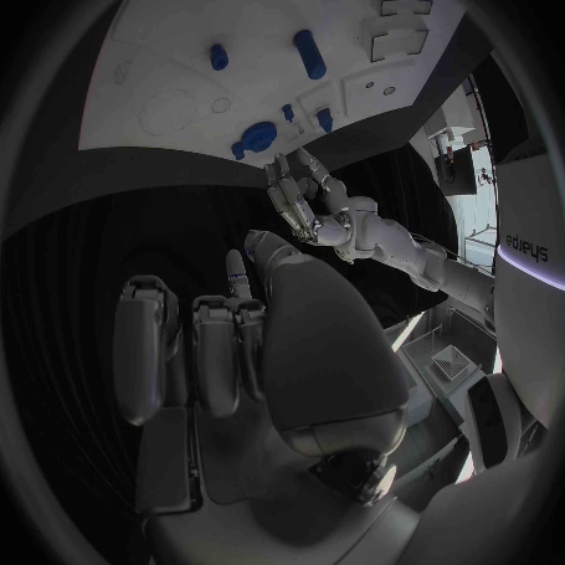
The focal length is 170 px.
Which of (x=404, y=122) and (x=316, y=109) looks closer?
(x=316, y=109)

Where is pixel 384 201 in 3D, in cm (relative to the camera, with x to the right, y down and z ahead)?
(78.8, -49.6, 109.5)

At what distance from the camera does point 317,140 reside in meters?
0.349

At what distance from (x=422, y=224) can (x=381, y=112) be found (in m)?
1.403

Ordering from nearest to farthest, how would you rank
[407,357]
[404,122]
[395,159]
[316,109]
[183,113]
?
1. [183,113]
2. [316,109]
3. [404,122]
4. [395,159]
5. [407,357]

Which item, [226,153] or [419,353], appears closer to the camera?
[226,153]

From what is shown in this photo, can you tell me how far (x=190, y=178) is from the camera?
11.18 inches

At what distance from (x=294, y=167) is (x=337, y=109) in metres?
0.297

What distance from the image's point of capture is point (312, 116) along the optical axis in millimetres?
224

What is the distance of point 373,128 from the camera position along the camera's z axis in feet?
1.089

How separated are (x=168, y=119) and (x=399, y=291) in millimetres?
1483

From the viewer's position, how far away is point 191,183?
0.308m

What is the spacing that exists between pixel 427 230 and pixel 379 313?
2.710 ft

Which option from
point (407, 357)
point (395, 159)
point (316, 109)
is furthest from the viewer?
point (407, 357)

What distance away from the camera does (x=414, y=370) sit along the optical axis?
6.300ft

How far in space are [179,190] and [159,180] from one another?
0.275 feet

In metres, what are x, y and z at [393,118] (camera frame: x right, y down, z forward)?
(0.274, -0.322, 0.282)

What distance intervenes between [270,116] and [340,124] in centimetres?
17.7

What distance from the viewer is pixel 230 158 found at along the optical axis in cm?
28.2

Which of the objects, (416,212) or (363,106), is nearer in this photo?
(363,106)

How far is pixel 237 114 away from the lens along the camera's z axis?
17.5 centimetres

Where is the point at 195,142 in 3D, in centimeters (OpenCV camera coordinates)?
(-12.5, -16.2, 18.8)

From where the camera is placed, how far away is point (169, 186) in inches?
10.81
